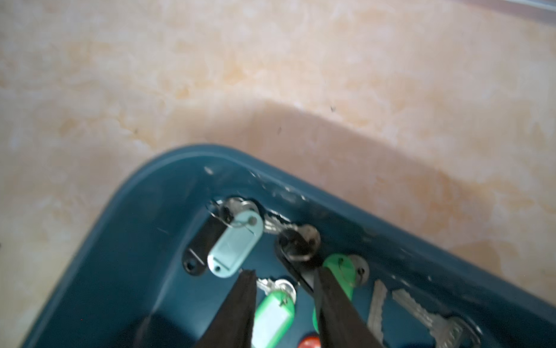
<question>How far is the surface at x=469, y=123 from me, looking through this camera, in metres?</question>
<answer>0.149 metres</answer>
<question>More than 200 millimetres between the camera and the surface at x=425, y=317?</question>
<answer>no</answer>
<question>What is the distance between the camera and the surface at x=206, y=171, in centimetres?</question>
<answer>11.8 centimetres</answer>
